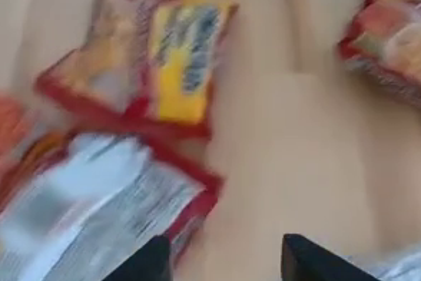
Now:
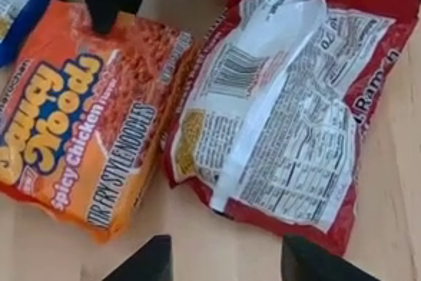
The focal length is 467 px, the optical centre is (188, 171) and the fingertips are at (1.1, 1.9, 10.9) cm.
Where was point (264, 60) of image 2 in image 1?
[72, 204]
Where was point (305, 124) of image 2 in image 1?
[96, 276]
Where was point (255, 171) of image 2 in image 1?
out of view
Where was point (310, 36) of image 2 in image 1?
[119, 190]
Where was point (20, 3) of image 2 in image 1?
out of view
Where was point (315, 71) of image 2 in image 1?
[119, 223]
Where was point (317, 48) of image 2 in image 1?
[128, 201]
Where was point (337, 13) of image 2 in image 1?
[160, 168]
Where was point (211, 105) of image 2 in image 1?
[7, 238]
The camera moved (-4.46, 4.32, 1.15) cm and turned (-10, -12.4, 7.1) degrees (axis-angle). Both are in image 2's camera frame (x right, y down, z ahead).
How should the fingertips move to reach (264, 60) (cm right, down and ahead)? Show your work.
Same point in image 1: (72, 204)
Lens distortion: small
With the camera's turn undone = (72, 204) rotated by (10, 12.4, -7.1) degrees = (175, 130)
Shift in x = 175 − 264 = -89 px
Pixels from centre = 175 − 188 = -13 px
Depth = (focal length × move right − pixels from centre × move ahead) / shift = (467 × (-4.46) − (-13) × 1.15) / (-89) = (-2082.82 − (-14.95)) / (-89) = -2067.87 / (-89) = 23.2 cm
Right of the camera = (x − centre x) × depth / focal length = (264 − 188) × 23.2 / 467 = 3.8 cm
Down from the camera = (y − centre y) × depth / focal length = (60 − 171) × 23.2 / 467 = -5.5 cm
Offset = (right, down, depth) − fingertips = (3.8, -5.5, 23.2) − (1.1, 1.9, 10.9) = (2.7, -7.4, 12.3) cm
Would the fingertips close on that exact spot? no
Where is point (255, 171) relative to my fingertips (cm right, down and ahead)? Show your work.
Same point in image 1: out of view, so can't triangulate
Depth ≈ 23.0 cm
Right of the camera = (x − centre x) × depth / focal length = (255 − 188) × 23.0 / 467 = 3.3 cm
Down from the camera = (y − centre y) × depth / focal length = (171 − 171) × 23.0 / 467 = 0.0 cm
Offset = (right, down, depth) − fingertips = (3.3, 0.0, 23.0) − (1.1, 1.9, 10.9) = (2.2, -1.9, 12.1) cm
Would the fingertips close on that exact spot? no
